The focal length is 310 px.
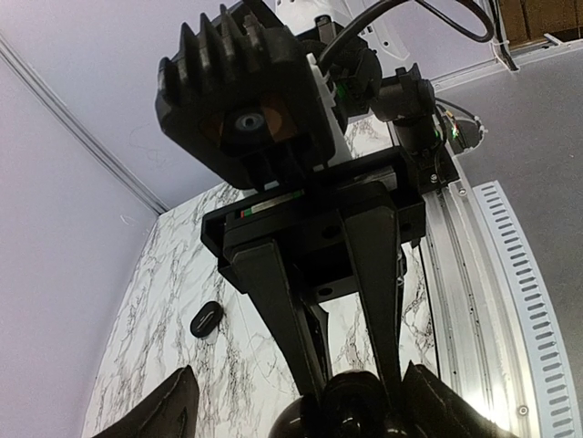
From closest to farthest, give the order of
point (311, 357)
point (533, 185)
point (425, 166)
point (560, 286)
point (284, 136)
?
point (284, 136)
point (311, 357)
point (560, 286)
point (533, 185)
point (425, 166)

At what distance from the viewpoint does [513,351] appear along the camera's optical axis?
0.22m

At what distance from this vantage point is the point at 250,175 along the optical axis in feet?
0.30

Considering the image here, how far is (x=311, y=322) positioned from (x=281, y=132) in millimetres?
86

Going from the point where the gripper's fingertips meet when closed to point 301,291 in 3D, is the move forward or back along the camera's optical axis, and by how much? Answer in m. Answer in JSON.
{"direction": "forward", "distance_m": 0.033}

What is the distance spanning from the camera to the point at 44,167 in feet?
1.98

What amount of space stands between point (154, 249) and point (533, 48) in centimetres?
103.7

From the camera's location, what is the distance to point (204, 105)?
0.06 m

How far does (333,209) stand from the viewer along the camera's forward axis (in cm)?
11.6

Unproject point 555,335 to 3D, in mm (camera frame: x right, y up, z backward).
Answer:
(244, -104, -207)

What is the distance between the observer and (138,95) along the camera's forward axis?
2.119 ft

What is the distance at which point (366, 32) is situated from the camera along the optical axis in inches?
12.27

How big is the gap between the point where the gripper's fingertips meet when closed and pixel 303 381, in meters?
0.003

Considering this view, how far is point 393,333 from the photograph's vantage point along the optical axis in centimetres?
9.5

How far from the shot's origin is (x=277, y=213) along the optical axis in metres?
0.12

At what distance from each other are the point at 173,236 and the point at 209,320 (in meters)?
0.35

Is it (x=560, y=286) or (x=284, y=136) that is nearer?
(x=284, y=136)

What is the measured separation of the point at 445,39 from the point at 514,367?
58.2cm

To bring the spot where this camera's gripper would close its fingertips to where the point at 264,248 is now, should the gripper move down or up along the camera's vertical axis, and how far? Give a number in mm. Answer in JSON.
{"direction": "up", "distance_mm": 44}

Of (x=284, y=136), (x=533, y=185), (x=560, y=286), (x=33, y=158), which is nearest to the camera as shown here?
(x=284, y=136)

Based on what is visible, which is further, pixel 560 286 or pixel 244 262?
pixel 560 286

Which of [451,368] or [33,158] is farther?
[33,158]

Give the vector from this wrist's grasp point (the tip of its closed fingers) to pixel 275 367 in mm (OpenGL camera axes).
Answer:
(-28, -123, -263)

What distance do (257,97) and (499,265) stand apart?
0.33 m

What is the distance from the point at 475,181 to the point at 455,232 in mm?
87

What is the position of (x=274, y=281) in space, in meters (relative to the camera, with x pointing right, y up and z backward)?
(-0.008, -0.020, -0.111)

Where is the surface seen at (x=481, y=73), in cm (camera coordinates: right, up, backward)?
(37.0, 30.4, -49.1)
